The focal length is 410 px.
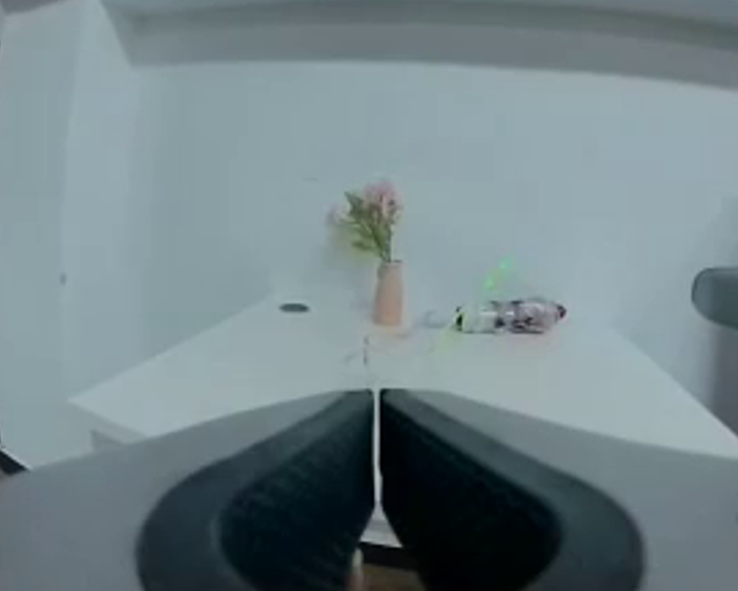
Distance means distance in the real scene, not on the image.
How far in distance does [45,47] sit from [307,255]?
90.2cm

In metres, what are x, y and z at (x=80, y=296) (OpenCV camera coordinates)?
(-0.741, 0.038, 0.961)

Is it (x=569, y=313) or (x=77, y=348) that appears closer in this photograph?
(x=569, y=313)

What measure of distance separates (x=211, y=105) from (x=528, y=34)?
2.598 feet

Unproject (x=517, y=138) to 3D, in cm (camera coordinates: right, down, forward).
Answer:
(32.8, -32.9, 81.6)

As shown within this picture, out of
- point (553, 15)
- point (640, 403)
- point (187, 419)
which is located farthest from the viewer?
point (553, 15)

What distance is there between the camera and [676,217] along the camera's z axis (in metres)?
0.796

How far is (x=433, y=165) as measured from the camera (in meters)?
0.862

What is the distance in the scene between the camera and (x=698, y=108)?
72.3cm

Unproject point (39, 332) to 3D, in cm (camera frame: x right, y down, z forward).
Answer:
(-86.9, 14.5, 95.9)

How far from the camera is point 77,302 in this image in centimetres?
95.5

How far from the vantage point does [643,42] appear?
709 mm

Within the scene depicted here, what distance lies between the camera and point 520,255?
2.875 ft

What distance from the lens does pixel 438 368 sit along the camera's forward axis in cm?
67.5

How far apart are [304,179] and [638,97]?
2.599 ft

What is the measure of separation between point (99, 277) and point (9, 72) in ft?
2.133

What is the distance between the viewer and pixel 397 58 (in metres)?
0.816

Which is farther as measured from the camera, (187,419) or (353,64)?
(353,64)

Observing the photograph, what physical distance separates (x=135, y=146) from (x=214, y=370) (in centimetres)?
75.7

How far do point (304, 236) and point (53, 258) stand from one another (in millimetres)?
646

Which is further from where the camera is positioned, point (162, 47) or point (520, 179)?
point (162, 47)

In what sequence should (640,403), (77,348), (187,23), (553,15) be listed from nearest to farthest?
(640,403) < (553,15) < (187,23) < (77,348)

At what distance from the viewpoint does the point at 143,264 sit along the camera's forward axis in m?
1.055
